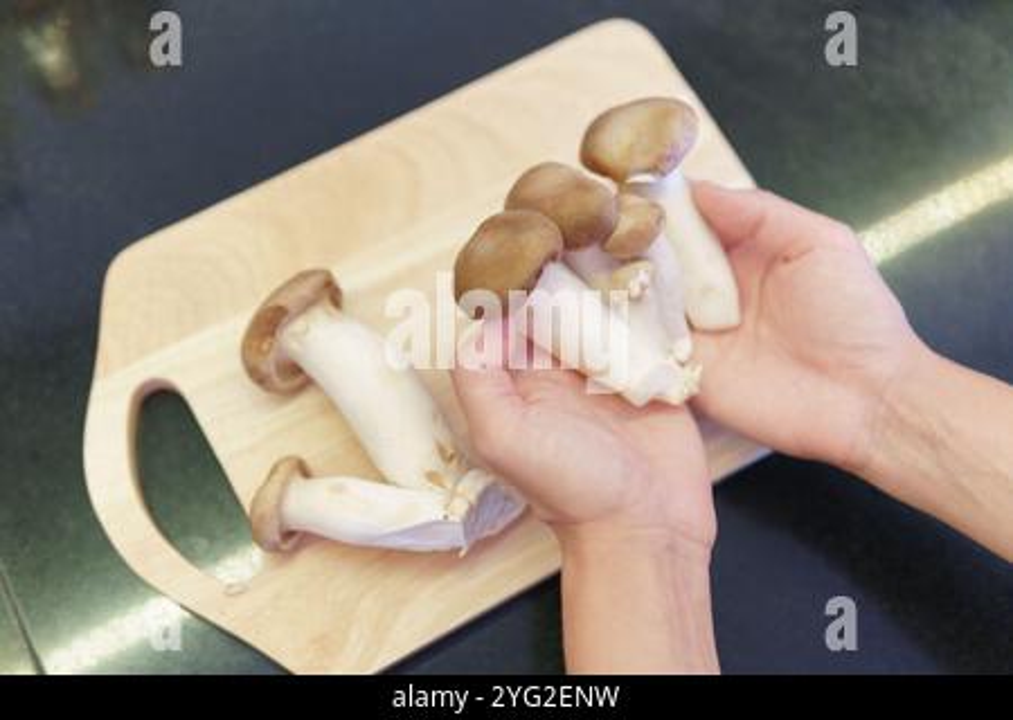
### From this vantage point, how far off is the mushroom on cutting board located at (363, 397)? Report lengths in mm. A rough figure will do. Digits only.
562

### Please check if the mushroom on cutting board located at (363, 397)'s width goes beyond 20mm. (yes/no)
Yes

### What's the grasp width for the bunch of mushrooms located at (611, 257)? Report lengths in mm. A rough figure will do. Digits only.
92

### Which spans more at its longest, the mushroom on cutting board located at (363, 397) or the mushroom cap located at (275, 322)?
mushroom on cutting board

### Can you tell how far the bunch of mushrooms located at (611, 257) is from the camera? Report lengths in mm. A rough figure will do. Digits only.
544

